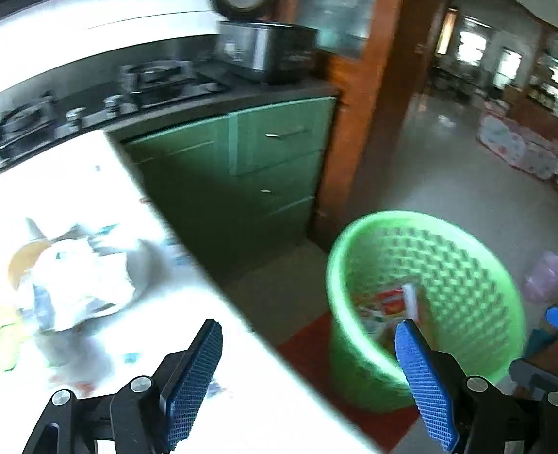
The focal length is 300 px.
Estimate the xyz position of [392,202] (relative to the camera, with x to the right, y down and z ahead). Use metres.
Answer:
(0.705, -0.158, 1.773)

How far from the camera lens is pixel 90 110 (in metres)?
0.646

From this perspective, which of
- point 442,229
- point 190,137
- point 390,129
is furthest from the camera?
point 390,129

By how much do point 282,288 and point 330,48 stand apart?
3.177 feet

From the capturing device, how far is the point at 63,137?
1.728ft

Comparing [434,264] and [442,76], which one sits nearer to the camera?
[434,264]

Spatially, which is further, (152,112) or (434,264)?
(152,112)

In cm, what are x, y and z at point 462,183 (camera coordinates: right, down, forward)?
(150.4, -38.8, 213.6)

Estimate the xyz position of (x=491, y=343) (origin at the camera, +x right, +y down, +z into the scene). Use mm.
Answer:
(280, 153, 302)

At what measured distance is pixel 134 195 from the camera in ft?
1.195

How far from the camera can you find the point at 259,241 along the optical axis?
3.808ft

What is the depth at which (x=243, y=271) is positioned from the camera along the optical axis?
1.216 metres

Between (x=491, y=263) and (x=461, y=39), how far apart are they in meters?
5.584

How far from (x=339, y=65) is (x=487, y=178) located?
7.287 feet

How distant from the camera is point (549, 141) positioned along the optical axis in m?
2.735

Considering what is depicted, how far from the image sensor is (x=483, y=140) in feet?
9.825

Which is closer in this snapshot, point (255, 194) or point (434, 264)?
point (434, 264)

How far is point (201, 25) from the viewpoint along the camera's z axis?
972 millimetres

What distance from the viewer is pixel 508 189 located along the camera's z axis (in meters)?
2.229

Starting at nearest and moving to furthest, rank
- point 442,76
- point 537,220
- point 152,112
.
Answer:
point 152,112
point 537,220
point 442,76

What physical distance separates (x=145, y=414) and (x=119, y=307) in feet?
0.645

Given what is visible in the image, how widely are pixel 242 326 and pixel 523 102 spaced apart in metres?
4.948

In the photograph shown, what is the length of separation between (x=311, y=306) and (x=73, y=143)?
0.990 metres
